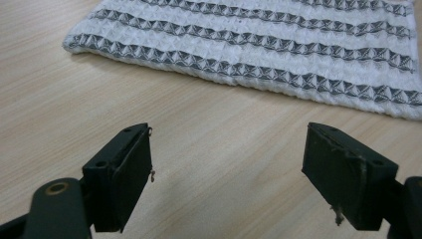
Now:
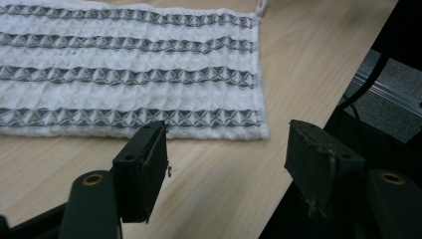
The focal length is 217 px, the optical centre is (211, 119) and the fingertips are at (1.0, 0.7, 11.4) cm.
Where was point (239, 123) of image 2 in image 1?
[406, 101]
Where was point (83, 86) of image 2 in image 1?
[253, 48]
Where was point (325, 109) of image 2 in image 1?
out of view
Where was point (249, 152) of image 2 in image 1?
[410, 131]
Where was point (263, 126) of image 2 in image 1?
out of view
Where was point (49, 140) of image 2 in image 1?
[228, 88]
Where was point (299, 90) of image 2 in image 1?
out of view
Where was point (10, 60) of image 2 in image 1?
[193, 21]
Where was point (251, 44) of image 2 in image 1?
[409, 31]
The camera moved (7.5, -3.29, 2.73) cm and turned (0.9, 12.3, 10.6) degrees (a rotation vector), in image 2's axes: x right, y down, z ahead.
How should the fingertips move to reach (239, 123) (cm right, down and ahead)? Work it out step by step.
Same point in image 1: (406, 101)
Lens distortion: small
Without the rotation = (406, 101) rotated by (-0.9, -12.3, -10.6) degrees = (329, 80)
Disparity in x = 329 − 239 = 90 px
Pixels from centre = 329 − 211 = 118 px
Depth = (focal length × move right − pixels from centre × move ahead) ÷ disparity = (217 × 7.5 − 118 × 2.73) ÷ 90 = (1627.5 − 322.14) ÷ 90 = 1305.36 ÷ 90 = 14.5 cm
Right of the camera = (x − centre x) × depth ÷ focal length = (239 − 211) × 14.5 ÷ 217 = 1.9 cm
Down from the camera = (y − centre y) × depth ÷ focal length = (123 − 119) × 14.5 ÷ 217 = 0.3 cm
From the fingertips = (right, down, depth) − fingertips = (1.9, 0.3, 14.5) − (1.0, 0.7, 11.4) = (0.9, -0.4, 3.1) cm
Is that point where the fingertips would close? no
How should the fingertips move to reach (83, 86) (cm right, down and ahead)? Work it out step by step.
Same point in image 1: (253, 48)
Lens distortion: small
Without the rotation = (253, 48) rotated by (-0.9, -12.3, -10.6) degrees = (193, 50)
Disparity in x = 193 − 83 = 110 px
Pixels from centre = 193 − 211 = -18 px
Depth = (focal length × move right − pixels from centre × move ahead) ÷ disparity = (217 × 7.5 − (-18) × 2.73) ÷ 110 = (1627.5 − (-49.14)) ÷ 110 = 1676.64 ÷ 110 = 15.2 cm
Right of the camera = (x − centre x) × depth ÷ focal length = (83 − 211) × 15.2 ÷ 217 = -9.0 cm
Down from the camera = (y − centre y) × depth ÷ focal length = (86 − 119) × 15.2 ÷ 217 = -2.3 cm
From the fingertips = (right, down, depth) − fingertips = (-9.0, -2.3, 15.2) − (1.0, 0.7, 11.4) = (-10.0, -3.0, 3.8) cm
Is that point where the fingertips would close? no
